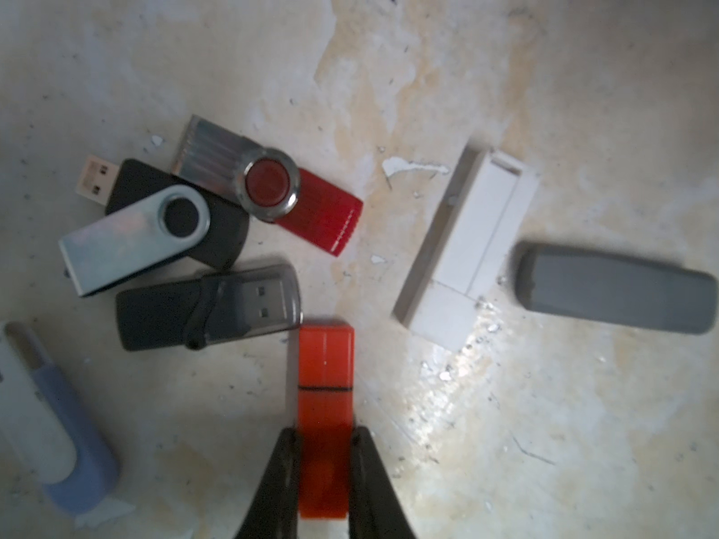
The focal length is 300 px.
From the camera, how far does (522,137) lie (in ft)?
0.305

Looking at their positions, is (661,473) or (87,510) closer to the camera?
(87,510)

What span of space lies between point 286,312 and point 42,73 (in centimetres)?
9.5

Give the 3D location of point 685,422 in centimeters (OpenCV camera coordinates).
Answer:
(9.9, 4.4, 10.3)

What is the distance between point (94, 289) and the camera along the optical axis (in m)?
0.073

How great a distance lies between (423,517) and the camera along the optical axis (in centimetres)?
9.5

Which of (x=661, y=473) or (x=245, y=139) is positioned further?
(x=661, y=473)

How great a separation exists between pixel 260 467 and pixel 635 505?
11.7 cm

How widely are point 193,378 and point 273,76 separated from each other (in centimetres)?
8.6

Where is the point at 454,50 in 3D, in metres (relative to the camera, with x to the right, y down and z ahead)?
(0.027, -0.059, 0.090)

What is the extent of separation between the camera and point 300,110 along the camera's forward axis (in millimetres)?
86

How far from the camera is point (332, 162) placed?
8.8 centimetres

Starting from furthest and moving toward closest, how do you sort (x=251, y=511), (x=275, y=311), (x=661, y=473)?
(x=661, y=473)
(x=275, y=311)
(x=251, y=511)

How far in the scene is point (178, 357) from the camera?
0.280 ft

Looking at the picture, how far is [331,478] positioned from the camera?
85 mm

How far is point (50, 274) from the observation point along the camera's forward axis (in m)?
0.081

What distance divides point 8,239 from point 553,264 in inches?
6.21

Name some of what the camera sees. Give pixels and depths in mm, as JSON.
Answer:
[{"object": "white-and-blue drive", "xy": [38, 421], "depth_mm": 79}, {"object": "white drive", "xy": [467, 248], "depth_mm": 91}, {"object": "black swivel drive", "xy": [135, 234], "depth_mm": 74}, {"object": "counter", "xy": [566, 443], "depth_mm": 100}, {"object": "red swivel drive", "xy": [308, 209], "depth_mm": 80}, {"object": "translucent cap", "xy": [211, 308], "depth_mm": 79}]
